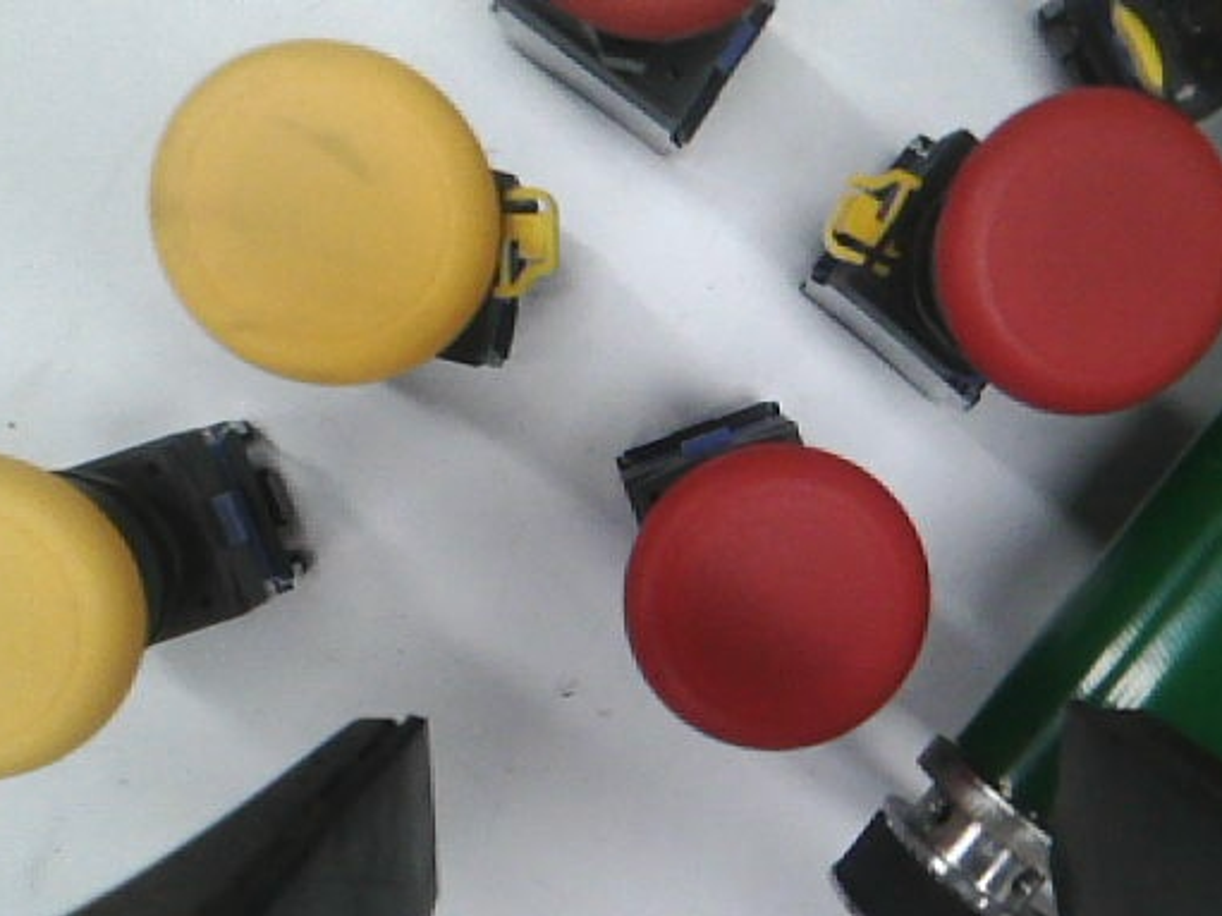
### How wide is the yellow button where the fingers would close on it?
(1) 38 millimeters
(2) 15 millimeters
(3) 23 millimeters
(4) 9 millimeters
(1) 38 millimeters

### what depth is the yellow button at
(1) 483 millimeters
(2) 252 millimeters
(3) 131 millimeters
(3) 131 millimeters

